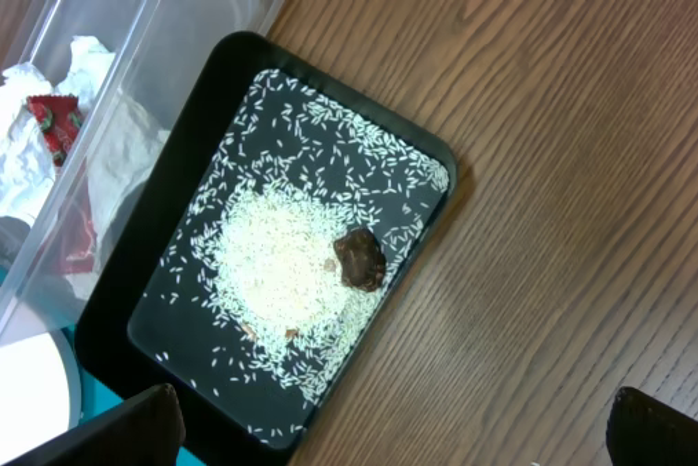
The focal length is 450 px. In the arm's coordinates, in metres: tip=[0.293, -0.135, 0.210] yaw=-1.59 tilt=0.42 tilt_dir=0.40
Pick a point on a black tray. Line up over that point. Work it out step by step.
Black tray: pixel (150, 342)
Going straight down, the gripper lands at: (450, 281)
Gap right in the image: about -0.241 m
Gap up in the image: about -0.057 m
Image right, in the arm's axes = (cos(yaw), sin(yaw)) = (cos(-1.59), sin(-1.59)) = (-0.019, -1.000)
Image up, in the arm's axes = (-sin(yaw), cos(yaw)) = (1.000, -0.019)
Move = gap right * image right + gap up * image up = -0.241 * (-0.019, -1.000) + (-0.057) * (1.000, -0.019) = (-0.052, 0.242) m
Target = tip + move = (0.293, -0.135) + (-0.052, 0.242) = (0.241, 0.107) m
Length of the move = sqrt((-0.052)^2 + 0.242^2) = 0.248 m
Lined up to begin with (within 0.02 m)? 0.248 >= 0.02, so no
